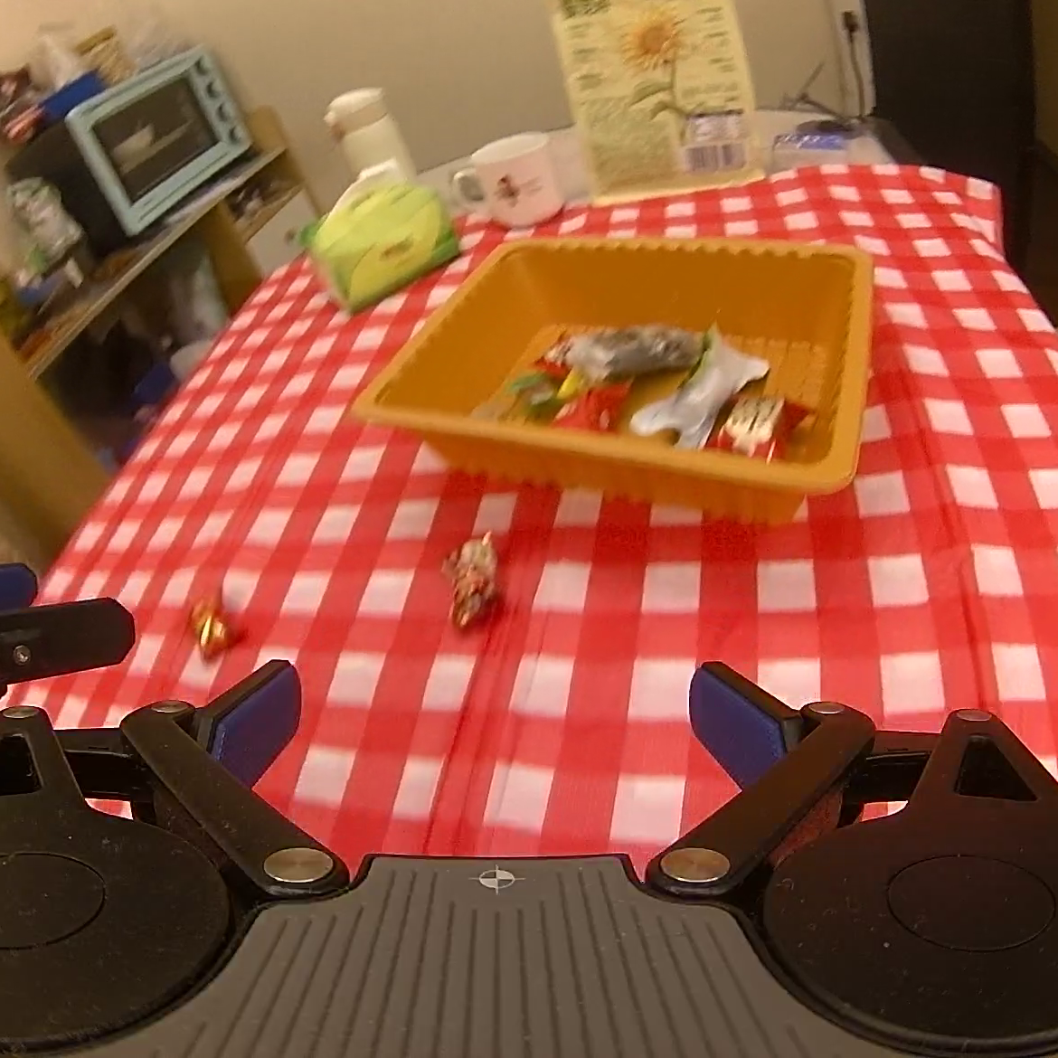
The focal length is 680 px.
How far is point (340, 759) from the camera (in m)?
0.308
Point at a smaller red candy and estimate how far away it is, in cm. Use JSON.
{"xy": [213, 627], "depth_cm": 37.7}
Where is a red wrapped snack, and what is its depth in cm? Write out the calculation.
Position in the image: (473, 581)
Endpoints: (467, 540), (479, 622)
Size in the image = sqrt((479 - 467)^2 + (622 - 540)^2) = 83 px
True size ≈ 4.4 cm
Depth = focal length * true size / size in the image = 680 * 4.4 / 83 = 36.0 cm
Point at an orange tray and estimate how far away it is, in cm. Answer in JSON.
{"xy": [851, 354], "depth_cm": 30.1}
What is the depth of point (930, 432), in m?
0.322
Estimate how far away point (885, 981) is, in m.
0.037
